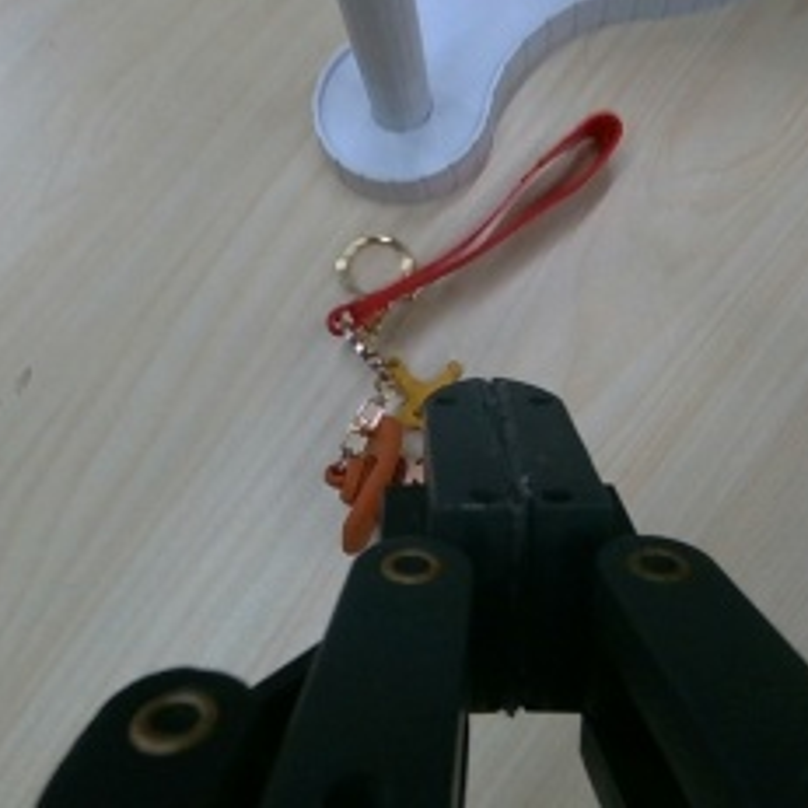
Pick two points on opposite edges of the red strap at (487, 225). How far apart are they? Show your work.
Actual size ≈ 10.6 cm
Edge pixels: (354, 327), (621, 124)
Apparent size = √((621 − 354)² + (327 − 124)²) = 335 px
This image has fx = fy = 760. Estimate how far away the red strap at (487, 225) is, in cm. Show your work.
Depth = focal length × actual size / apparent size = 760 × 10.6 / 335 = 24.0 cm
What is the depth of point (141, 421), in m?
0.246
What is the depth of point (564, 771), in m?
0.211
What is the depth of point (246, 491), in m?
0.238
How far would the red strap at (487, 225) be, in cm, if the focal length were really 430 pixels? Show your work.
Depth = focal length × actual size / apparent size = 430 × 10.6 / 335 = 13.6 cm
